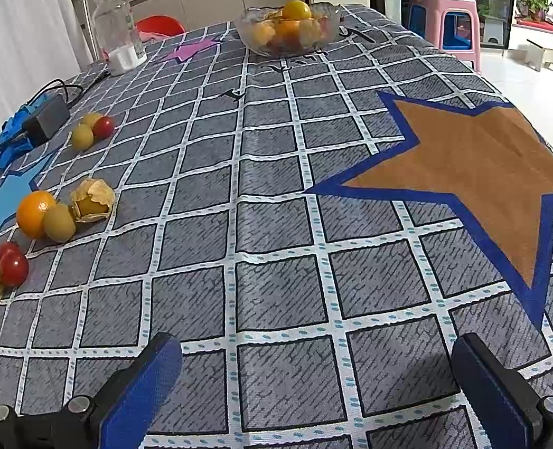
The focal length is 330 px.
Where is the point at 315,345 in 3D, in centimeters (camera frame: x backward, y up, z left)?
(-11.6, -4.6, -1.4)

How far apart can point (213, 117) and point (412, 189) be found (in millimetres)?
170

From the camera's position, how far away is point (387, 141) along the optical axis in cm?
19.2

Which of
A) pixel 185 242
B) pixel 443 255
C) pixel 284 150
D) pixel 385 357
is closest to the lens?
pixel 385 357

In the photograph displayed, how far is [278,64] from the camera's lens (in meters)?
0.318

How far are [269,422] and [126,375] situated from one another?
0.052 metres

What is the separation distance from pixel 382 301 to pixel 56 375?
6.36 inches

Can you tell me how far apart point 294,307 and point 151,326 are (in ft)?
0.216

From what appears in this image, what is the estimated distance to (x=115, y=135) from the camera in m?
0.285

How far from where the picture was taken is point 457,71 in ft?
0.774

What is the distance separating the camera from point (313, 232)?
15.4 centimetres

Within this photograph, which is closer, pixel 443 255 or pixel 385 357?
pixel 385 357

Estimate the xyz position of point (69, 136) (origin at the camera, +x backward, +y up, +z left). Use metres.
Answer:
(-0.322, 0.106, 0.249)

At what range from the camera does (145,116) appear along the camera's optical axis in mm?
294

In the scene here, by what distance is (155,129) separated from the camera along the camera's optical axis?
0.875 feet

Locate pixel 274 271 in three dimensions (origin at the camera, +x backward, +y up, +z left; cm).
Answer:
(-14.2, -2.1, 0.1)

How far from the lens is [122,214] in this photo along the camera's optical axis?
193 mm

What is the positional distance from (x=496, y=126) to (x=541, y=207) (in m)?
0.075

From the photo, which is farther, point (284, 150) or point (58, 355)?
point (284, 150)

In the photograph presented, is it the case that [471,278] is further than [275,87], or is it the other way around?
[275,87]

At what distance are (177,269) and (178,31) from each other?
1371 millimetres

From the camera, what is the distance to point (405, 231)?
0.143 meters

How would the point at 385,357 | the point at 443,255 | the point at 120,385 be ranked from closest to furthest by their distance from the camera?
1. the point at 120,385
2. the point at 385,357
3. the point at 443,255
